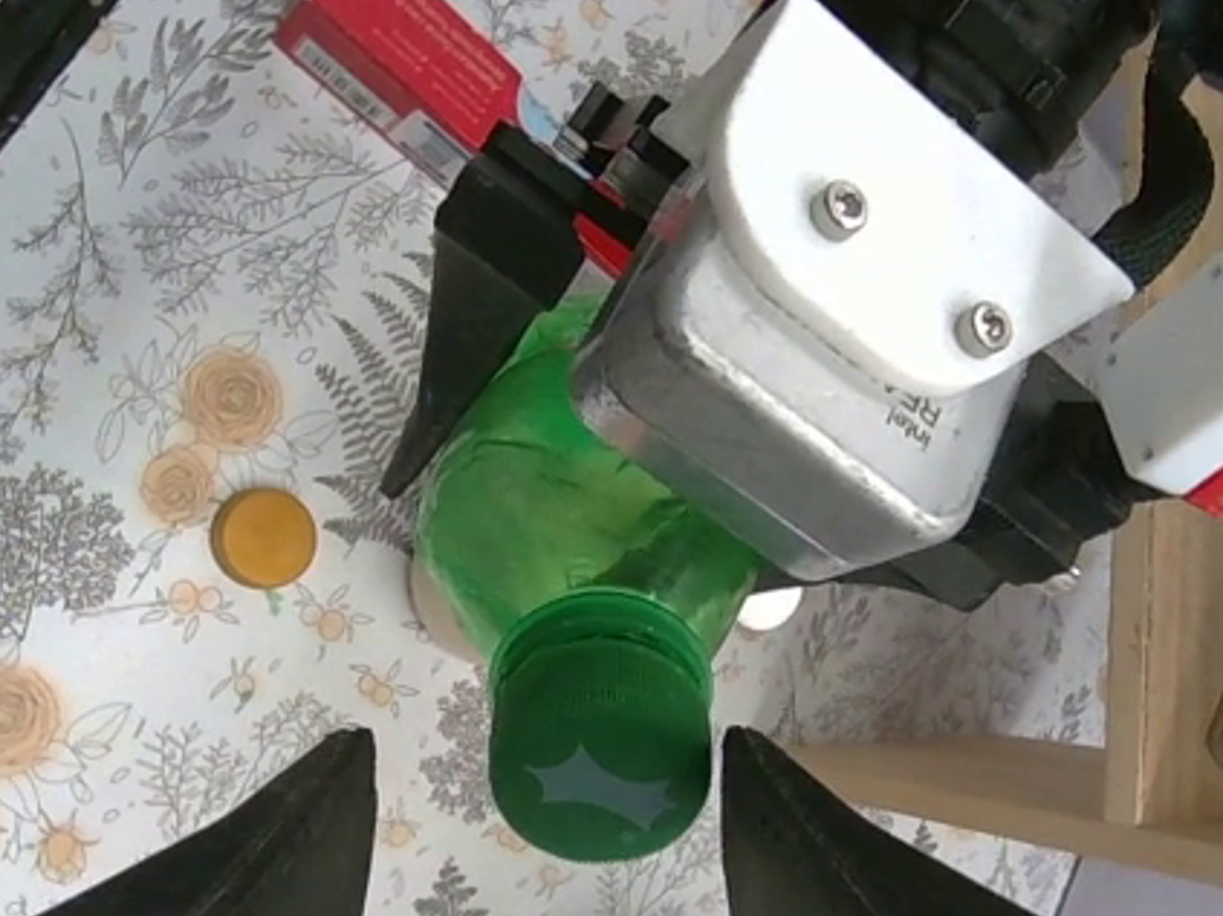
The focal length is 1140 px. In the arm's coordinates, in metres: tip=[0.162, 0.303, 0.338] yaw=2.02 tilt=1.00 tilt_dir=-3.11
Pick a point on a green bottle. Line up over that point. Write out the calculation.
Green bottle: pixel (597, 596)
Going straight down, the gripper lands at: (545, 756)
Error right in the image ≈ 0.010 m
Error up in the image ≈ 0.021 m
Image right, in the arm's axes = (cos(yaw), sin(yaw)) = (cos(2.02), sin(2.02)) = (-0.434, 0.901)
Image up, in the arm's axes = (-sin(yaw), cos(yaw)) = (-0.901, -0.434)
Move = error right × image right + error up × image up = 0.010 × (-0.434, 0.901) + 0.021 × (-0.901, -0.434) = (-0.023, 0.000) m
New position = tip + move = (0.162, 0.303) + (-0.023, 0.000) = (0.139, 0.303) m
Length of the move = √((-0.023)² + 0.000²) = 0.023 m
Already lined up (within 0.02 m)? 0.023 ≥ 0.02, so no
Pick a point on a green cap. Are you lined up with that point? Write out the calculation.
Green cap: pixel (602, 683)
Going straight down, the gripper lands at: (545, 756)
Error right in the image ≈ 0.003 m
Error up in the image ≈ 0.010 m
Image right, in the arm's axes = (cos(yaw), sin(yaw)) = (cos(2.02), sin(2.02)) = (-0.434, 0.901)
Image up, in the arm's axes = (-sin(yaw), cos(yaw)) = (-0.901, -0.434)
Move = error right × image right + error up × image up = 0.003 × (-0.434, 0.901) + 0.010 × (-0.901, -0.434) = (-0.010, -0.002) m
New position = tip + move = (0.162, 0.303) + (-0.010, -0.002) = (0.152, 0.301) m
Length of the move = √((-0.010)² + (-0.002)²) = 0.010 m
Lined up (within 0.02 m)? 0.010 < 0.02, so yes
